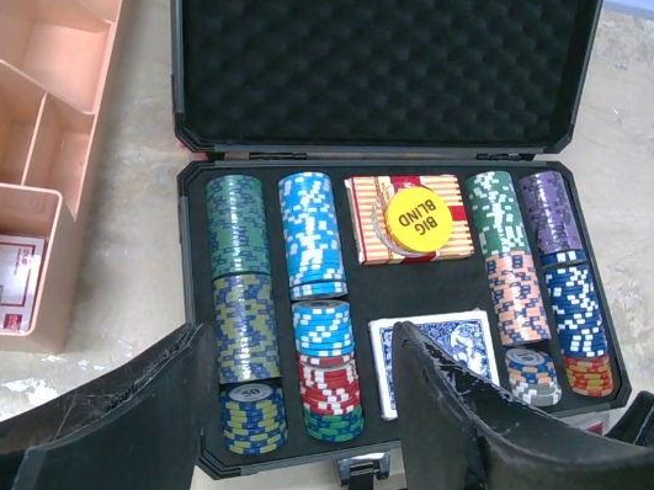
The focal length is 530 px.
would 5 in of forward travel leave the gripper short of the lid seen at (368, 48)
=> yep
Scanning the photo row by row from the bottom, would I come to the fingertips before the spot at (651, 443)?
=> nope
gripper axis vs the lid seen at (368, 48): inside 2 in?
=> nope
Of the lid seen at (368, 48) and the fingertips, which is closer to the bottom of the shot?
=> the fingertips
